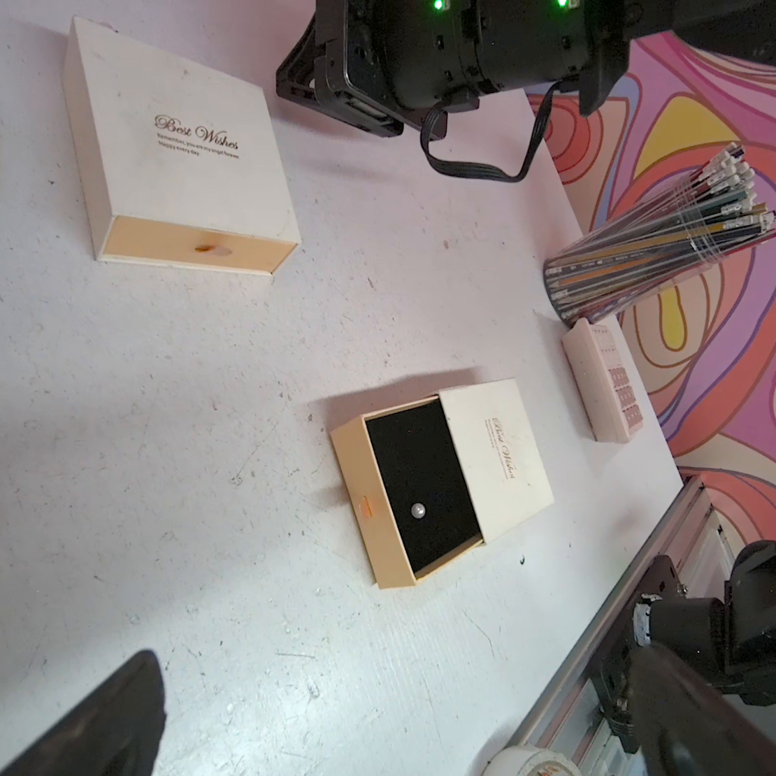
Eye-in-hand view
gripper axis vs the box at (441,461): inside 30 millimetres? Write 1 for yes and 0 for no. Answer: 0
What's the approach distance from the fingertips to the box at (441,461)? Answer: Around 17.7 centimetres forward.
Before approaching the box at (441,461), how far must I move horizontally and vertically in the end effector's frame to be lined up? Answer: Move 3.0 centimetres right and 6.4 centimetres down.
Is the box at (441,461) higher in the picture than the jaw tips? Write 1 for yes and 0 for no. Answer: 1.
